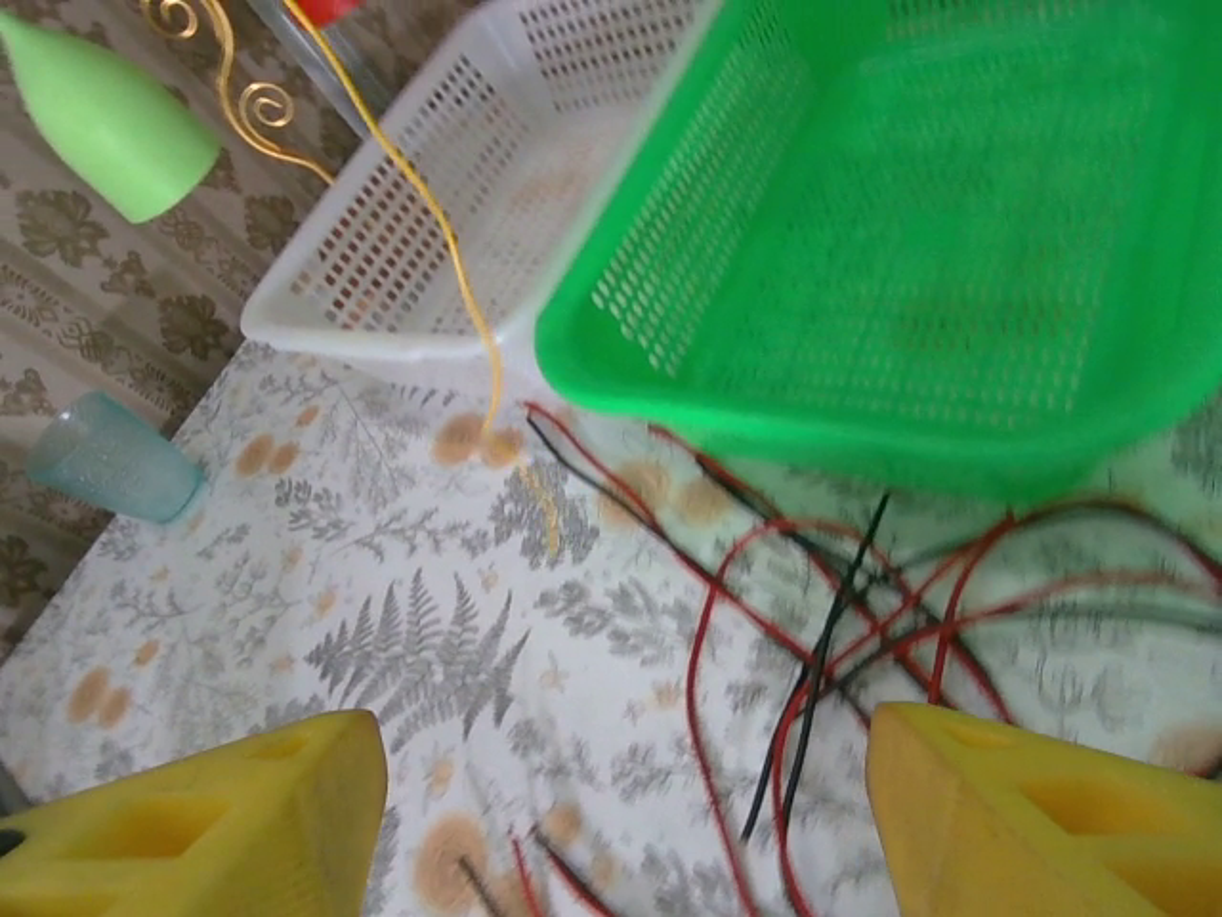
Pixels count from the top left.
If the robot picked up the green basket at (902, 247), which horizontal direction would it need to carry it to reach the blue cup?
left
Relative position in the image: is the green basket at (902, 247) right or left of the white basket at (527, 113)?
right
To put the blue cup at the white basket at (527, 113), which way in the frame must it move? Answer with up or down.
up
Okay, so there's the green basket at (902, 247). Is the white basket at (527, 113) farther from the camera than that, or closer?
farther
Do you think the blue cup is too wide for the gripper fingers if they open to 47 millimetres? True or false?
true
